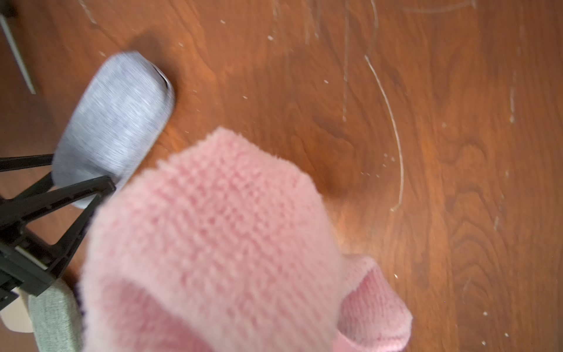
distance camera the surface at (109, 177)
19.4 centimeters
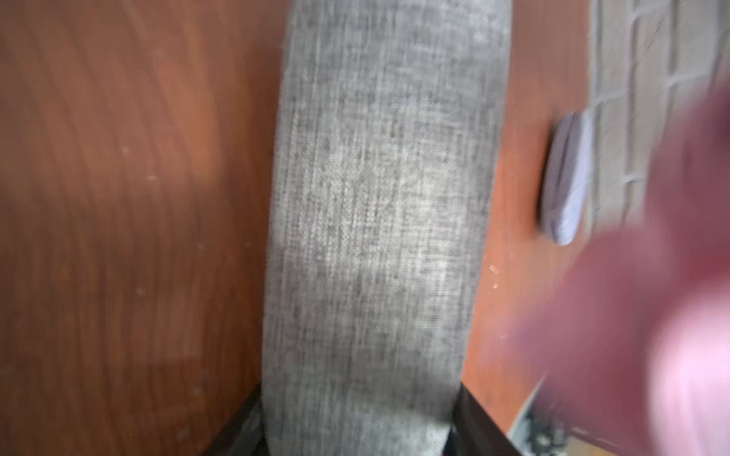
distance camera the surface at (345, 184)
6.9 centimeters
